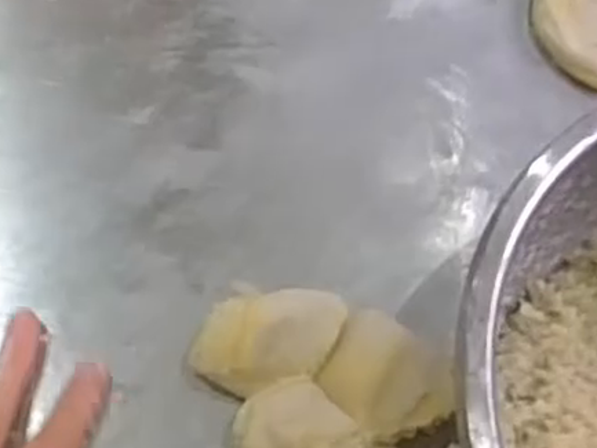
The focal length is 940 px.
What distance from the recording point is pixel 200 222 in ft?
1.560

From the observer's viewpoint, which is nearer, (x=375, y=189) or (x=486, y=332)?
(x=486, y=332)

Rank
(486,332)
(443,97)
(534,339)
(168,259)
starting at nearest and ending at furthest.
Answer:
(486,332) → (534,339) → (168,259) → (443,97)

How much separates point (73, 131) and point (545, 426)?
0.274 metres

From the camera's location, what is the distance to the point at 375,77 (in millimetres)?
517

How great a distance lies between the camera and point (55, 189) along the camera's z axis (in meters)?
0.479

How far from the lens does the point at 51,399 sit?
42.6 centimetres

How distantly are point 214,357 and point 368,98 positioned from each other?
0.589ft

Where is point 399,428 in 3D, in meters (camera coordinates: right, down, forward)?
(0.042, 0.086, 0.408)

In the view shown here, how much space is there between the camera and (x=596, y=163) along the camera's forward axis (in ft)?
1.318

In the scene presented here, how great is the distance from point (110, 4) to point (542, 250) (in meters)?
0.275

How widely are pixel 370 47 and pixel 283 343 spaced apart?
0.645 ft

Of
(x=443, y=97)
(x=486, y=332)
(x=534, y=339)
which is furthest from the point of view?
(x=443, y=97)

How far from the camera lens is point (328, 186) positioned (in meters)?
0.488

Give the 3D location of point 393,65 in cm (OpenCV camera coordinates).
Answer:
(5.3, -8.9, 52.1)

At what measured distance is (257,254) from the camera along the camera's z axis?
0.465 metres

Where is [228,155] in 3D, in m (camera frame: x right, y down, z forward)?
(-0.037, -0.037, 0.491)

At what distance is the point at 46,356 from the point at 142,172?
109mm

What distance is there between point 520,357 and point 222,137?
0.627 feet

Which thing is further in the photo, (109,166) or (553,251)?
(109,166)

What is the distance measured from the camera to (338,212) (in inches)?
18.97

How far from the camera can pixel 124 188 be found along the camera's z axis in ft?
1.586

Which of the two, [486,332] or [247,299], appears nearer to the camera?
[486,332]
